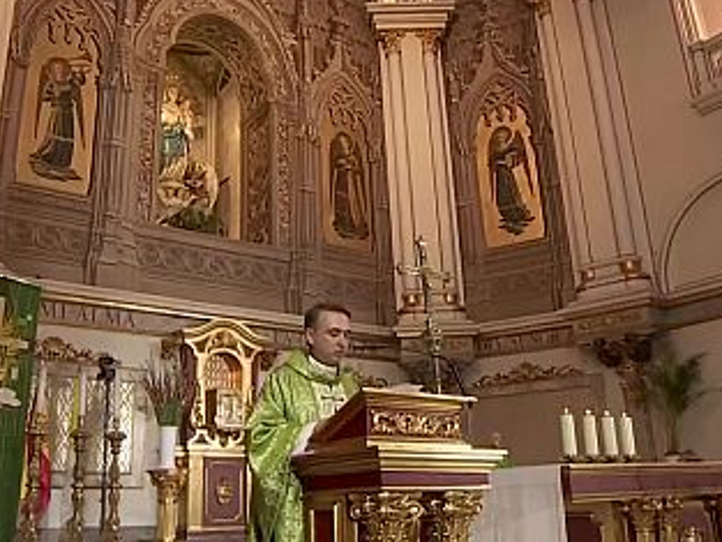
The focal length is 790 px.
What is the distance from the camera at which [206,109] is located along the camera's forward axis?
13645mm

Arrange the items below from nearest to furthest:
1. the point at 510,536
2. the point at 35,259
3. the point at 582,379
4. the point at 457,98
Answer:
1. the point at 510,536
2. the point at 35,259
3. the point at 582,379
4. the point at 457,98

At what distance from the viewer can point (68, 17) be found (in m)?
11.0

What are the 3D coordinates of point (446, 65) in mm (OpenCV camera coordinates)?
(1566, -3855, 14713)

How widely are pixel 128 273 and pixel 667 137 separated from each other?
8046 mm

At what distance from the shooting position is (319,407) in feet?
13.2

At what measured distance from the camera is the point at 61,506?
30.2 feet

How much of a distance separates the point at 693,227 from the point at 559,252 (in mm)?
2140

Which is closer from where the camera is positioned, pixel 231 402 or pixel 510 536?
pixel 510 536

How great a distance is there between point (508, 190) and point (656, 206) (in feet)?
8.36

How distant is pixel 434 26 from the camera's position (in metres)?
14.5

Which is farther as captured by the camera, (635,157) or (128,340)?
(635,157)

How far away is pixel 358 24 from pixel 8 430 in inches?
390

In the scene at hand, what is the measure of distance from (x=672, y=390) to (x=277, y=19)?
337 inches

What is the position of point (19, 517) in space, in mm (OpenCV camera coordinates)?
(-3734, 2680, 8526)

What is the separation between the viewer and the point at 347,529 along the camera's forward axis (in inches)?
136

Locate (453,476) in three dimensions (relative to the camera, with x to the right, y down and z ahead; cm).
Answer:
(39, 88, 355)

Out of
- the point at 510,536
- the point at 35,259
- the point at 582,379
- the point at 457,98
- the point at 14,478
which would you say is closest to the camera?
the point at 510,536

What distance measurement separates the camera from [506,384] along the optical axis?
12.7 metres

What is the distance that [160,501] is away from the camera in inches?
344

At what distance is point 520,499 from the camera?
566 centimetres

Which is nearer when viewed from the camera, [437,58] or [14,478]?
[14,478]

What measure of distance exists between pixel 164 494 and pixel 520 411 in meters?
5.99
